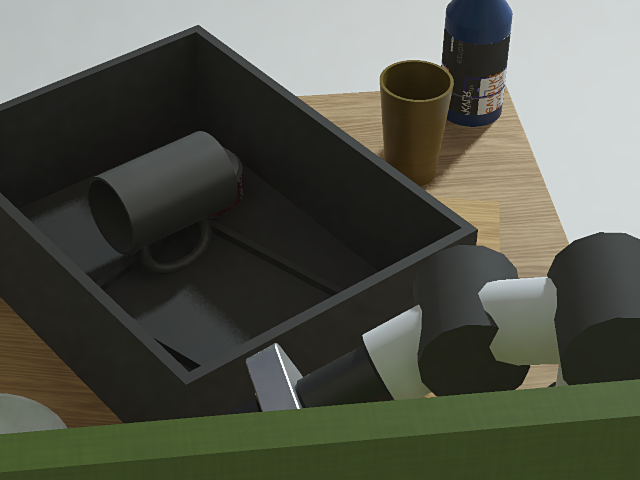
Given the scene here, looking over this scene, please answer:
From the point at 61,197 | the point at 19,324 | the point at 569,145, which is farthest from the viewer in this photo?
the point at 569,145

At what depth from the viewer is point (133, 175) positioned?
1433 millimetres

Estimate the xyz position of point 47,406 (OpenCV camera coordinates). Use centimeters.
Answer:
(-22.8, 13.9, 136.7)

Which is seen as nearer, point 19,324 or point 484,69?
point 19,324

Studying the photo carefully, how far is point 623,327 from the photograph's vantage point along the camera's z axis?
3.322ft

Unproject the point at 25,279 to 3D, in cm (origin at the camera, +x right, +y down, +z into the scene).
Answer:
(-25.3, 3.4, 140.1)

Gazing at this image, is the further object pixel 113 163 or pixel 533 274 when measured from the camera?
pixel 113 163

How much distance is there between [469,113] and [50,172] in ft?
1.417

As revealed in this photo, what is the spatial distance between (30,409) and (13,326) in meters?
0.147

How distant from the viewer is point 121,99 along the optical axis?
5.171 feet

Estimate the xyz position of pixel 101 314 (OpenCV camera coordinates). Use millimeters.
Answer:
(-174, 59, 1297)

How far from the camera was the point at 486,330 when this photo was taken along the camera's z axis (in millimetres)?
1091

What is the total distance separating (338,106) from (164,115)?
0.195 m

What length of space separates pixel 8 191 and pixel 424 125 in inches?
15.71

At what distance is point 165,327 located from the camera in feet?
4.709

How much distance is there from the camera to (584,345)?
3.355 feet

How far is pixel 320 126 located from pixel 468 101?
0.242 m

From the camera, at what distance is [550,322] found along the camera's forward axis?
1.061m

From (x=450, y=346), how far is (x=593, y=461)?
437mm

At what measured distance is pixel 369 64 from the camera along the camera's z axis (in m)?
3.067

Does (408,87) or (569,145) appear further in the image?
(569,145)

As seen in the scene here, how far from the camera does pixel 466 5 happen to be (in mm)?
1614

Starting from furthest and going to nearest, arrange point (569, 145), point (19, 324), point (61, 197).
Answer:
point (569, 145) > point (61, 197) > point (19, 324)
